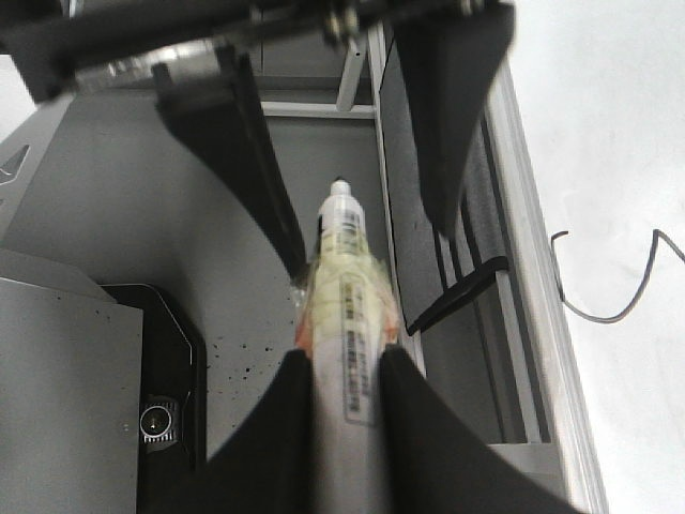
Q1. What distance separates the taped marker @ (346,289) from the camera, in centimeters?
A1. 11.7 centimeters

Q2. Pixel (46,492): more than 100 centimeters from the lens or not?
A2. no

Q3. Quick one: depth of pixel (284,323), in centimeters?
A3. 108.9 centimeters

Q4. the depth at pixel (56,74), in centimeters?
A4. 11.8 centimeters

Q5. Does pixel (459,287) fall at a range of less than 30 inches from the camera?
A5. yes

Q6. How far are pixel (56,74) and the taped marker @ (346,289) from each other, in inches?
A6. 3.2 inches

